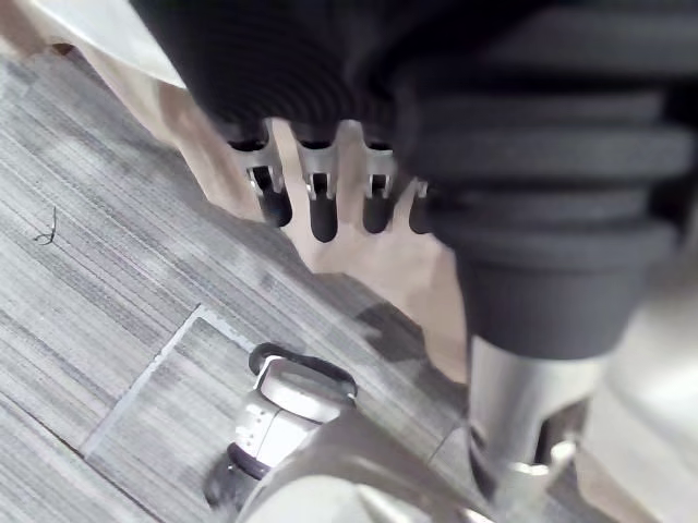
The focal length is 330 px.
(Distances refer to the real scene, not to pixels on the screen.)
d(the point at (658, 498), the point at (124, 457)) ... 0.639 m
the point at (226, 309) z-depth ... 0.532 m
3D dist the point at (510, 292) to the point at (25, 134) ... 0.750 m
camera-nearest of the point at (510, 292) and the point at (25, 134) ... The point at (510, 292)
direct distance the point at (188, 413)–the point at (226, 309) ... 0.170 m
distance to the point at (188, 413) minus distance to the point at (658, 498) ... 0.344 m
